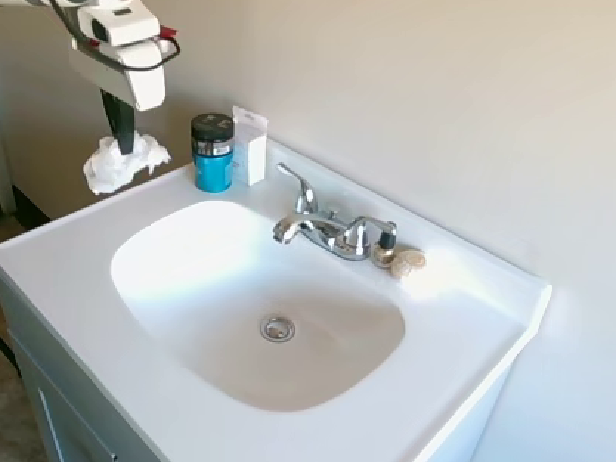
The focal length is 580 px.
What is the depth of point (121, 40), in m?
0.657
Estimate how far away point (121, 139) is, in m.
0.802
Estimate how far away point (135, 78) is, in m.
0.676
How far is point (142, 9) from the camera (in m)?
0.688
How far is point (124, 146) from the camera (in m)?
0.812
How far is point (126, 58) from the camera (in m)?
0.664
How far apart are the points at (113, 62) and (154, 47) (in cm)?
6.5
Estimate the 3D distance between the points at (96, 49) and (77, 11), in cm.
6.8
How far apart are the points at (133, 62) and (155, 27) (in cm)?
5.1
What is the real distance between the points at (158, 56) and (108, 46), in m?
0.059
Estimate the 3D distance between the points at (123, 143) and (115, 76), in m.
0.120
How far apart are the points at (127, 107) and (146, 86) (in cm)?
9.8
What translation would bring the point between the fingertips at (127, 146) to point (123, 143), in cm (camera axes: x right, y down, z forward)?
-0.2, -0.2, -1.8
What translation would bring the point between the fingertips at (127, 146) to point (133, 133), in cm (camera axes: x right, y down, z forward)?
1.2, -1.7, -1.6
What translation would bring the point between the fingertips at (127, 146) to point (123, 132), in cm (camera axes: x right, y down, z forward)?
0.1, -1.8, -3.0
